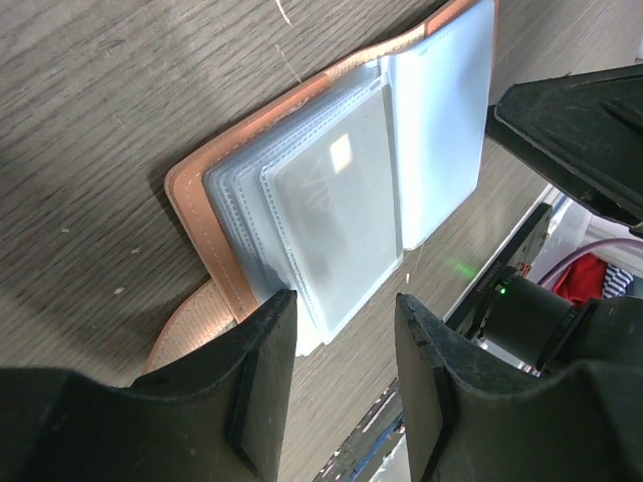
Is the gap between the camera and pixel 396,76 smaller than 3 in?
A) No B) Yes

A)

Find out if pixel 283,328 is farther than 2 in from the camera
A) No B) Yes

B)

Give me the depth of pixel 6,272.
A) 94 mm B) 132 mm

A)

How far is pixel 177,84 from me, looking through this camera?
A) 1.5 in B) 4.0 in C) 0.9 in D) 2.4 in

B)

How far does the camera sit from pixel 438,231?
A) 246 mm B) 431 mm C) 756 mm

A)

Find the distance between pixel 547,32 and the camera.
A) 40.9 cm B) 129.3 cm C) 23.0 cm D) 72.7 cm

C)

